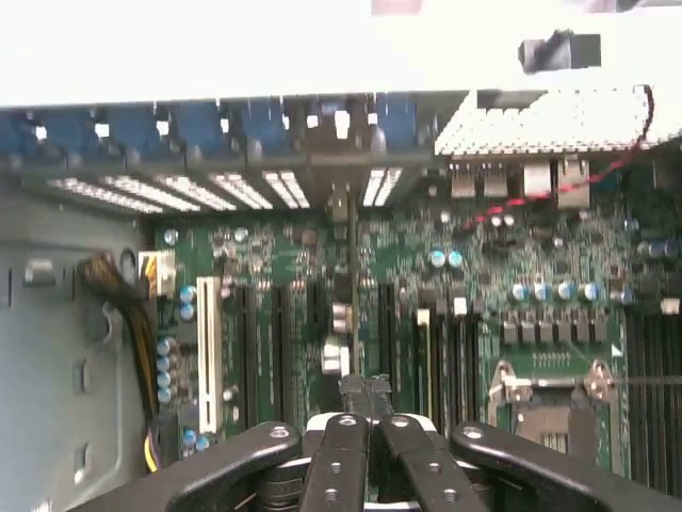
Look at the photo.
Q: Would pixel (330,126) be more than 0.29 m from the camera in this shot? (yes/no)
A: No.
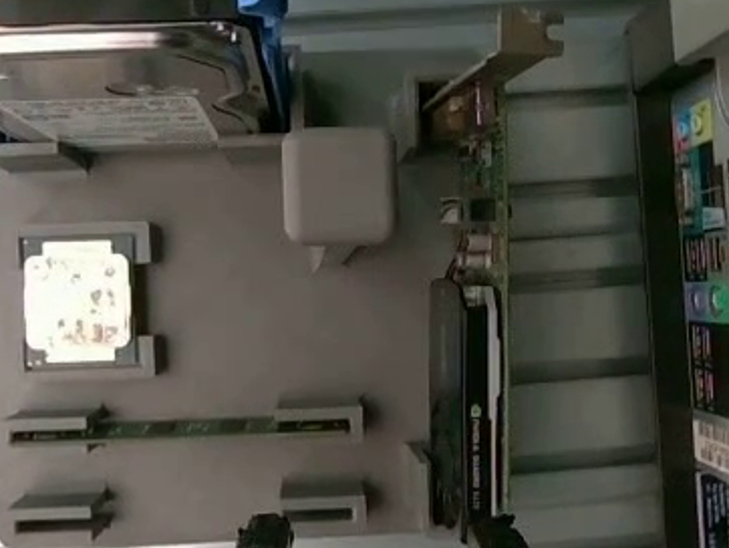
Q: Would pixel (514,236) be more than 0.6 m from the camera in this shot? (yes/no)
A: No.
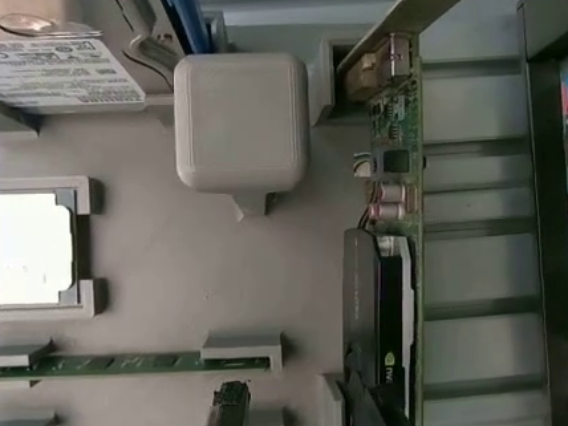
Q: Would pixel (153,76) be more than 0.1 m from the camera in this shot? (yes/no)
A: Yes.
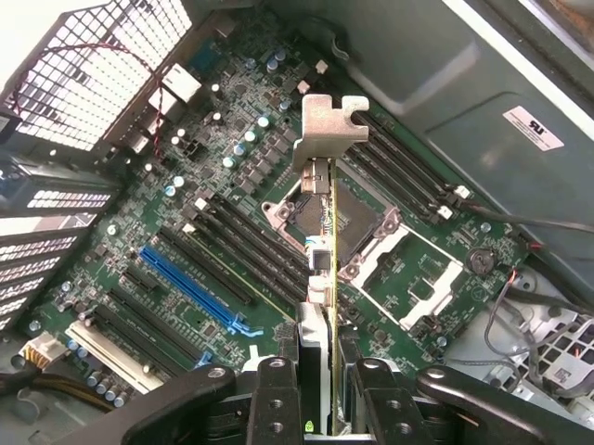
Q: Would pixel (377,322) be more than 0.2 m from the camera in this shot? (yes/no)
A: Yes.
